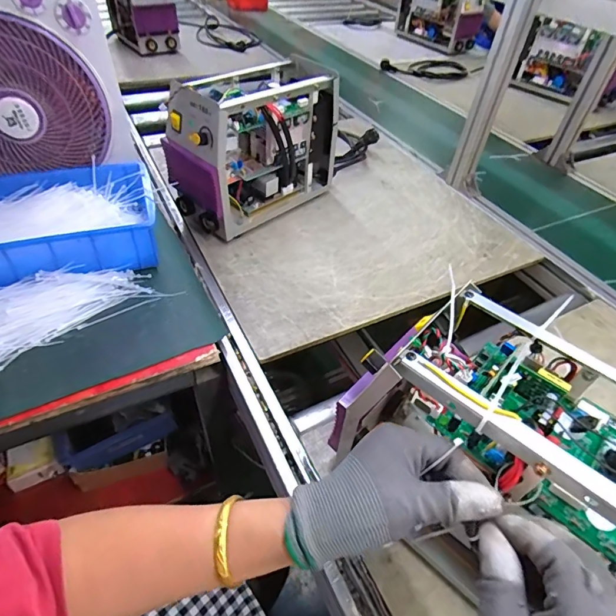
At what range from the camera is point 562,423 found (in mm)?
332

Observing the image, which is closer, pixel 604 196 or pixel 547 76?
pixel 604 196

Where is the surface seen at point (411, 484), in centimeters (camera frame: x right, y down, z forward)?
(7.2, 12.3, 28.5)

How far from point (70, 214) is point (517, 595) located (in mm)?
694

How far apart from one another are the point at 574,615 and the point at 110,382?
1.635 feet

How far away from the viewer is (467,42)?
1.746 m

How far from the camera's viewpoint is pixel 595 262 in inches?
31.13

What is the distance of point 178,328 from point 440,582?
43.6cm

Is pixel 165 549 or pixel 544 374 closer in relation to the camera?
pixel 165 549

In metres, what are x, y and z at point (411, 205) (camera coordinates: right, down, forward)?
(0.228, -0.225, 0.907)

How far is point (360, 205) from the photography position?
89.5cm

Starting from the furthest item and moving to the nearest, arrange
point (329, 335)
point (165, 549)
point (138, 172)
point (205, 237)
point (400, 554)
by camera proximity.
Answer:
point (205, 237) → point (138, 172) → point (329, 335) → point (400, 554) → point (165, 549)

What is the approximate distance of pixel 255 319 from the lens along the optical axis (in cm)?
64.5

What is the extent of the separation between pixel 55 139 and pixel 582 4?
1589mm

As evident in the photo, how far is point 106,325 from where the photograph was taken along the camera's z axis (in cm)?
58.2

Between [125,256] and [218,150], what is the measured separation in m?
0.216

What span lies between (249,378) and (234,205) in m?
0.348

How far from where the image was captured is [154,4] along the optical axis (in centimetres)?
133.7

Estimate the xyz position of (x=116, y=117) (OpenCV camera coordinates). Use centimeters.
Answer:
(-32.7, -32.5, 70.1)

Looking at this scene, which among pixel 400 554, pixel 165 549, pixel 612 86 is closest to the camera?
pixel 165 549

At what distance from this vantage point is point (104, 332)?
571mm

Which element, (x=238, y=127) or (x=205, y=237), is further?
(x=205, y=237)

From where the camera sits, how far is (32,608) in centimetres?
26.4
